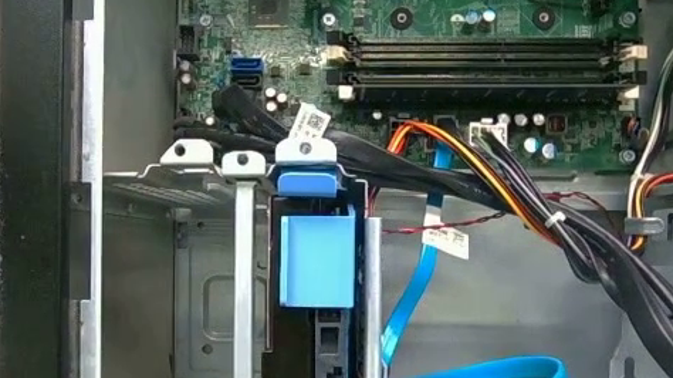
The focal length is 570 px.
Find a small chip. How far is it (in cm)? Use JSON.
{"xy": [270, 2], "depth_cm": 30.1}
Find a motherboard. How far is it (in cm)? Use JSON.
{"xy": [384, 9], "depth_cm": 29.9}
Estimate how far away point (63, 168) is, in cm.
14.7
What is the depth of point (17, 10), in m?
0.15
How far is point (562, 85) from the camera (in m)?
0.26
